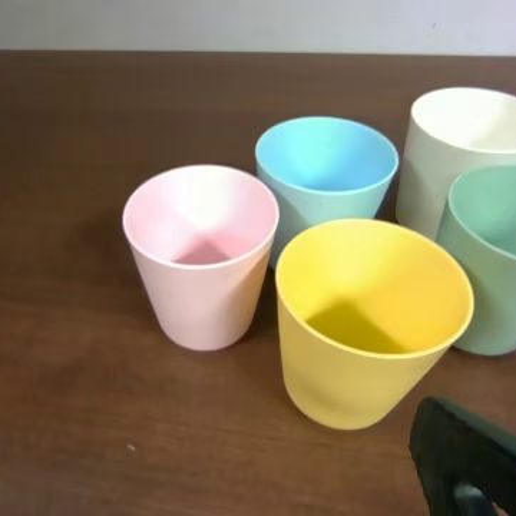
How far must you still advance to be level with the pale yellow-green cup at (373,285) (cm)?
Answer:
13.2
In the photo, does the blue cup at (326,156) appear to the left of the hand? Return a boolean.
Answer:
false
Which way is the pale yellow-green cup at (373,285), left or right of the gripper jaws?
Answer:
right
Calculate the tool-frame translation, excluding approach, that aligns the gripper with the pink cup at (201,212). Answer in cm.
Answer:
right by 0.3, down by 2.1
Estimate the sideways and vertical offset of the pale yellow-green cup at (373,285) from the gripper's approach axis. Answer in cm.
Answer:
right by 8.9, down by 4.2
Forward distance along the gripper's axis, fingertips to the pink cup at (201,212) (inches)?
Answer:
7.1
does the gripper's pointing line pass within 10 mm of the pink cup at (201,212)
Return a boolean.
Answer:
false
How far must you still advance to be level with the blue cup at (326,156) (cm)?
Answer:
22.1
